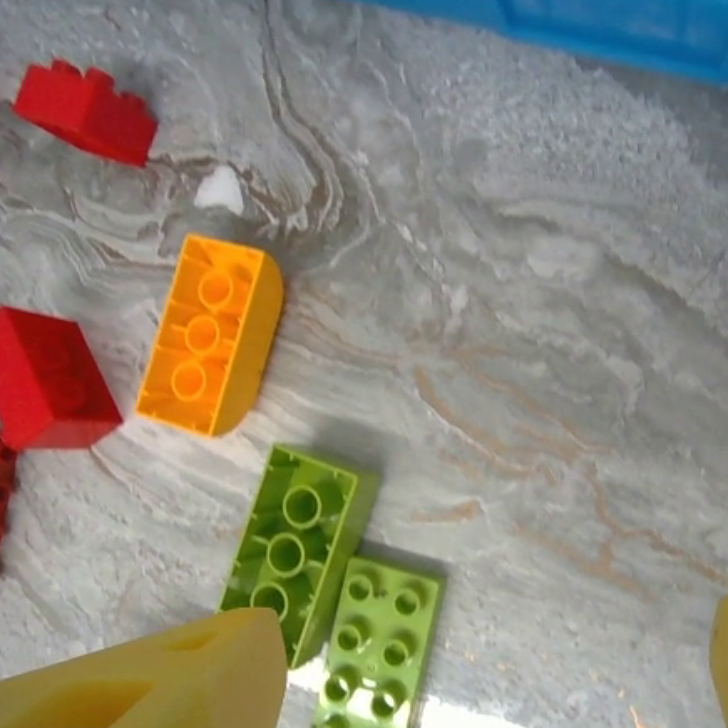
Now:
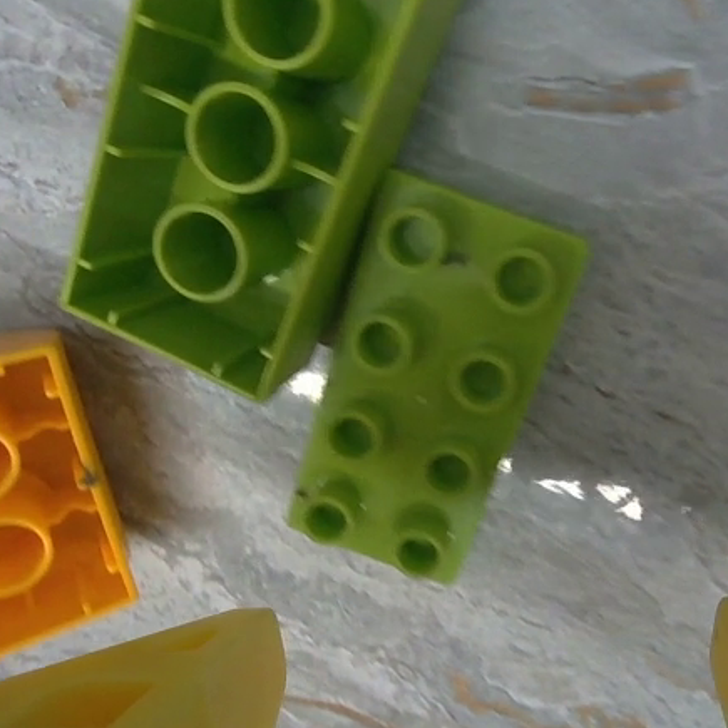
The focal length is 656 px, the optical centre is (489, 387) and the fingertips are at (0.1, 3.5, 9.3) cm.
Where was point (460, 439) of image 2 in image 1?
[388, 685]
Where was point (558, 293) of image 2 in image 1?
[423, 607]
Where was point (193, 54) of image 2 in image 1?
[271, 521]
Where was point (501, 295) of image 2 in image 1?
[398, 610]
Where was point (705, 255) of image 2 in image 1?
[501, 580]
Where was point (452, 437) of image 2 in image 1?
[385, 685]
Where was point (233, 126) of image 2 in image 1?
[284, 550]
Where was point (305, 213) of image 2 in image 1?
[312, 581]
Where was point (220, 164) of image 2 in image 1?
[279, 565]
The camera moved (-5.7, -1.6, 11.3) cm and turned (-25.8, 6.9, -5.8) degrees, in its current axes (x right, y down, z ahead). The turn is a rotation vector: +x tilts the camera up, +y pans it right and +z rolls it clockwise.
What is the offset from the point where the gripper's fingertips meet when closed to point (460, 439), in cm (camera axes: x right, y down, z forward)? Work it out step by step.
Same point in image 1: (388, 685)
Lens distortion: small
Corrected for the turn = (388, 685) rotated by (25.8, -6.9, 5.8) degrees = (303, 360)
Disparity in x = 303 - 460 = -157 px
Pixels from centre = 303 - 489 = -186 px
Depth = (focal length * move right - pixels from centre * move ahead) / disparity = (656 * (-5.7) - (-186) * 11.3) / (-157) = (-3739.2 - (-2101.8)) / (-157) = -1637.4 / (-157) = 10.4 cm
Right of the camera = (x - centre x) * depth / focal length = (460 - 489) * 10.4 / 656 = -0.5 cm
Down from the camera = (y - centre y) * depth / focal length = (439 - 387) * 10.4 / 656 = 0.8 cm
From the fingertips = (right, down, depth) - fingertips = (-0.5, 0.8, 10.4) - (0.1, 3.5, 9.3) = (-0.6, -2.7, 1.1) cm
Is that point where the fingertips would close? no
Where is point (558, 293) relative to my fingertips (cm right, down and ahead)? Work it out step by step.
Same point in image 1: (423, 607)
Lens distortion: small
Corrected for the turn = (423, 607) rotated by (25.8, -6.9, 5.8) degrees = (339, 293)
Disparity in x = 339 - 558 = -219 px
Pixels from centre = 339 - 489 = -150 px
Depth = (focal length * move right - pixels from centre * move ahead) / disparity = (656 * (-5.7) - (-150) * 11.3) / (-219) = (-3739.2 - (-1695)) / (-219) = -2044.2 / (-219) = 9.3 cm
Right of the camera = (x - centre x) * depth / focal length = (558 - 489) * 9.3 / 656 = 1.0 cm
Down from the camera = (y - centre y) * depth / focal length = (293 - 387) * 9.3 / 656 = -1.3 cm
From the fingertips = (right, down, depth) - fingertips = (1.0, -1.3, 9.3) - (0.1, 3.5, 9.3) = (0.9, -4.8, 0.0) cm
Is that point where the fingertips would close? no
